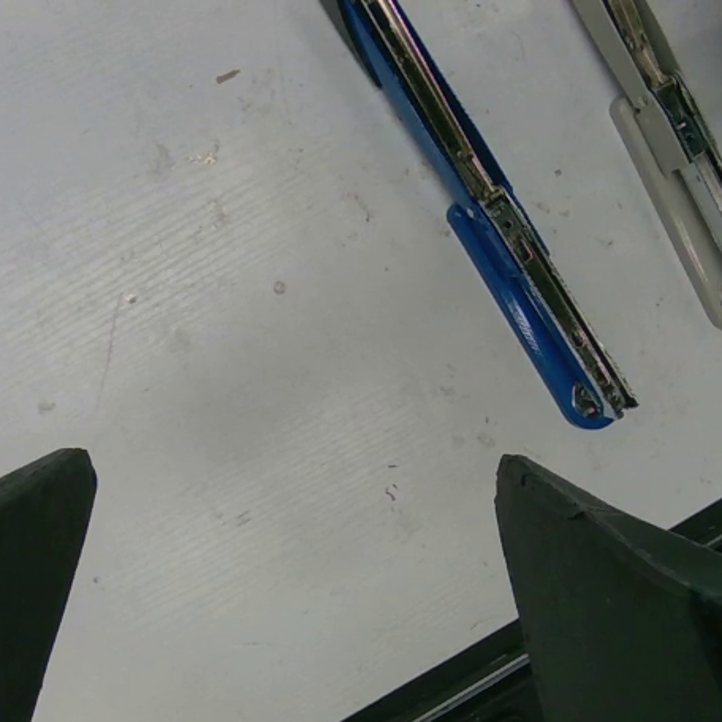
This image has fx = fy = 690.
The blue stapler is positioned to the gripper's right.
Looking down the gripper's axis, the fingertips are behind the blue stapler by 20.6 cm.
